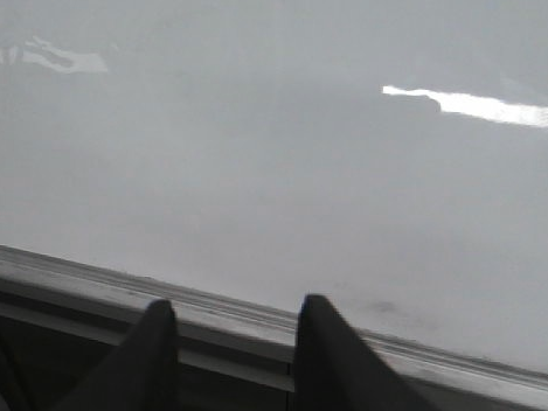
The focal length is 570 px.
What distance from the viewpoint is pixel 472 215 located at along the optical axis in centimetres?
27.7

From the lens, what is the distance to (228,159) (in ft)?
0.982

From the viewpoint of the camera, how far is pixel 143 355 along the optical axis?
0.289 feet

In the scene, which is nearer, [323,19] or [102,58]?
[323,19]

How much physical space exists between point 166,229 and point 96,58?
10.1 centimetres

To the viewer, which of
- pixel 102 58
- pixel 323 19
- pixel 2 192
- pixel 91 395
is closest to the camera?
pixel 91 395

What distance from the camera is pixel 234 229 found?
30.5 cm

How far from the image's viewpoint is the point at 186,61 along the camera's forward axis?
0.295 metres

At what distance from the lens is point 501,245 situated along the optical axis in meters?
0.277

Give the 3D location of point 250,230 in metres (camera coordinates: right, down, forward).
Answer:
(-0.012, 0.013, 0.303)

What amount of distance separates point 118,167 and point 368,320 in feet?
0.516

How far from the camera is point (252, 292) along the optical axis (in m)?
0.309

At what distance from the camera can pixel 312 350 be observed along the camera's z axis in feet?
0.328

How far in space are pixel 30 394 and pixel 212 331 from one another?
354 mm

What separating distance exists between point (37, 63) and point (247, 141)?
0.129 metres

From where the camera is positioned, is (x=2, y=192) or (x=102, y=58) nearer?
(x=102, y=58)

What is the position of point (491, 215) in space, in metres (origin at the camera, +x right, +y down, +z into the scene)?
(0.101, 0.004, 0.275)

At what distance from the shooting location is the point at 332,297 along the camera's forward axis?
0.300 metres

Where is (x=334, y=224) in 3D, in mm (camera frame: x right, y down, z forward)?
(31, 10, 293)

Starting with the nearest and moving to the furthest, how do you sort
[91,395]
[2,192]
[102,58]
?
[91,395] → [102,58] → [2,192]

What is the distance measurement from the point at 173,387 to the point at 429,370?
0.701ft

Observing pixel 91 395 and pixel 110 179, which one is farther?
pixel 110 179

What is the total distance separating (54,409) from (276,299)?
236 mm
